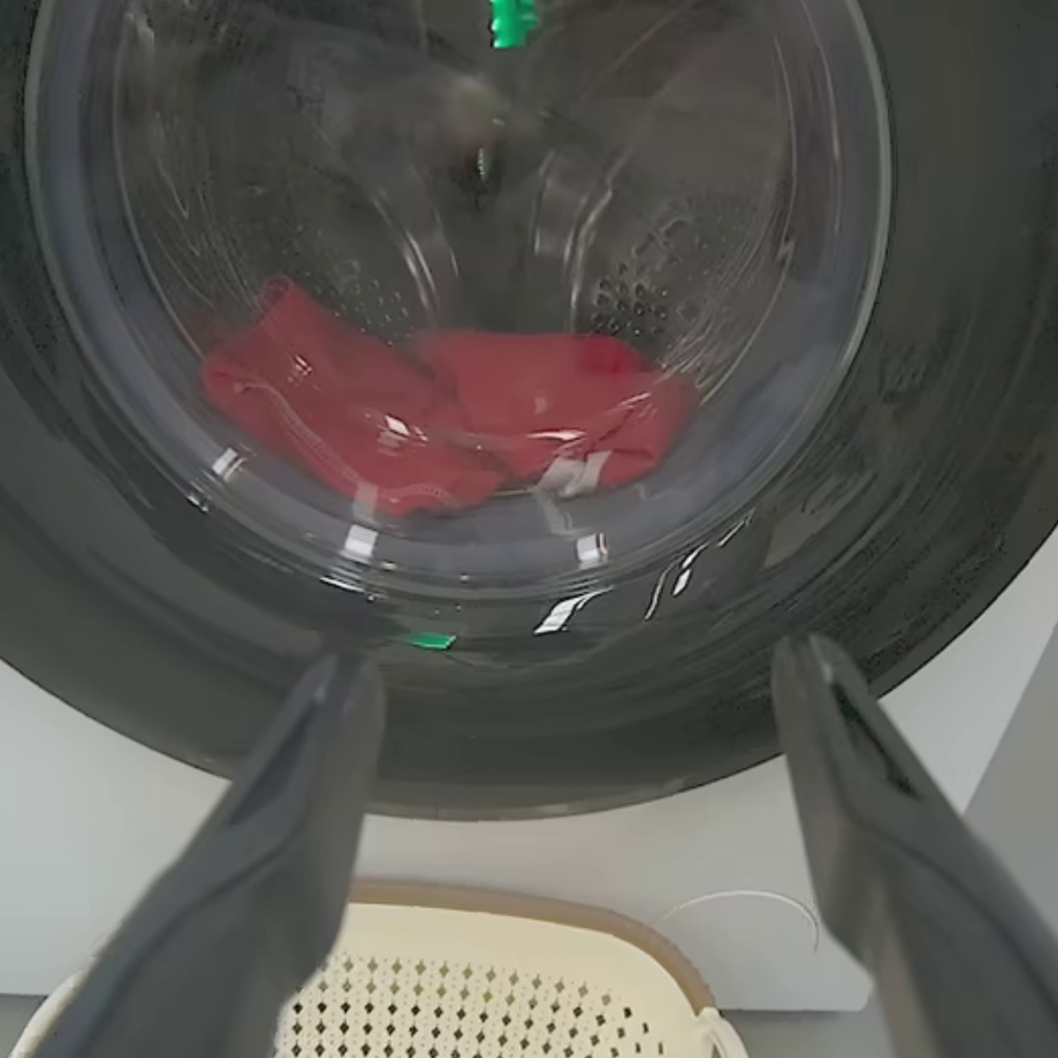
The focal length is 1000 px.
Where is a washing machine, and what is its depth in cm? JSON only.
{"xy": [422, 230], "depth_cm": 42.9}
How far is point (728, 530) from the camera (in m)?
0.403
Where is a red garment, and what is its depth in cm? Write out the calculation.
Location: (550, 412)
Edge pixels: (426, 510), (456, 332)
Apparent size = √((456 - 426)² + (510 - 332)²) = 181 px
Actual size ≈ 8.5 cm
Depth = focal length · actual size / apparent size = 1000 · 8.5 / 181 = 47.0 cm
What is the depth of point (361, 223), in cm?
42.5
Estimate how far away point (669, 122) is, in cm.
38.3
